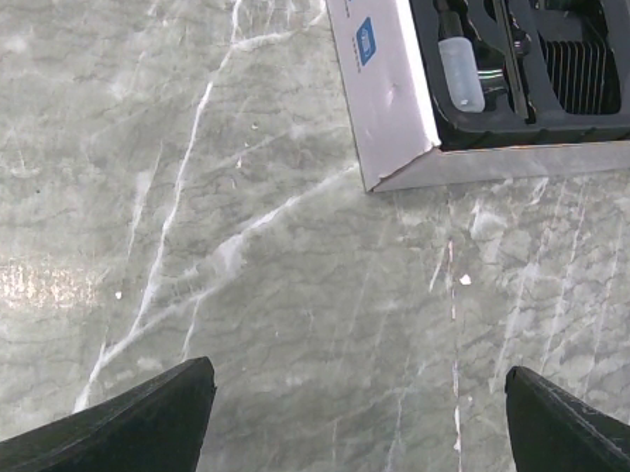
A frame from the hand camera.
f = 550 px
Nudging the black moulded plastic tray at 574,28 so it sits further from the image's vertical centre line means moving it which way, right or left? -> right
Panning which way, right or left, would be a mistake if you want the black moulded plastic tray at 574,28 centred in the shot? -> left
